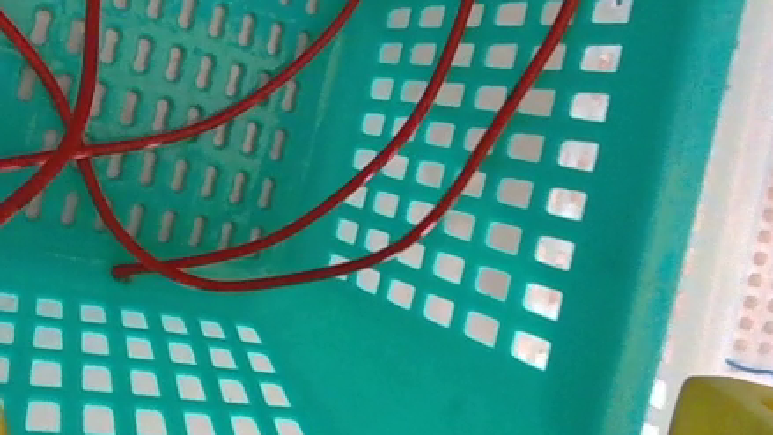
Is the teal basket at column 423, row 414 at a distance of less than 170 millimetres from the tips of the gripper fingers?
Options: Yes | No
Yes
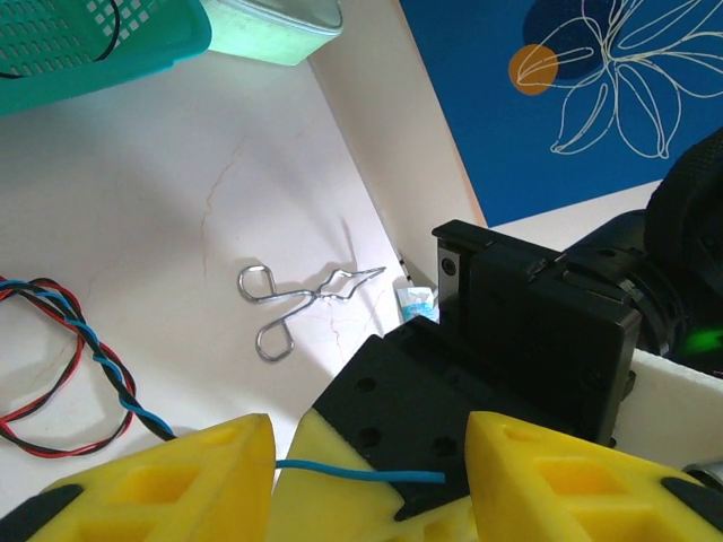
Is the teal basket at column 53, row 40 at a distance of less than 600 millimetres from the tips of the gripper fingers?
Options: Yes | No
Yes
